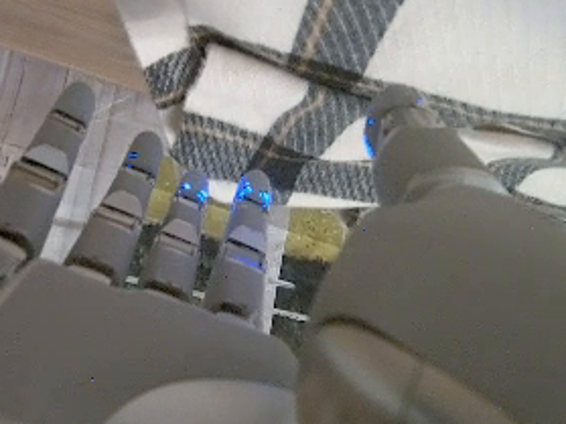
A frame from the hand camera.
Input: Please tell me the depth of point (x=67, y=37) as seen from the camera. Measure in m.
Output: 0.343 m
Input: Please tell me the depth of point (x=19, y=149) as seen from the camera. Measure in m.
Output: 0.404 m
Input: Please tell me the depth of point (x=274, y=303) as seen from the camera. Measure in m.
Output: 0.511 m
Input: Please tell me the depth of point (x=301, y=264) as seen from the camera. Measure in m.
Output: 0.527 m
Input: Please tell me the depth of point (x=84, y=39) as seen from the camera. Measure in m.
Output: 0.341 m
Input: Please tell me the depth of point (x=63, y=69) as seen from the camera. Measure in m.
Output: 0.416 m
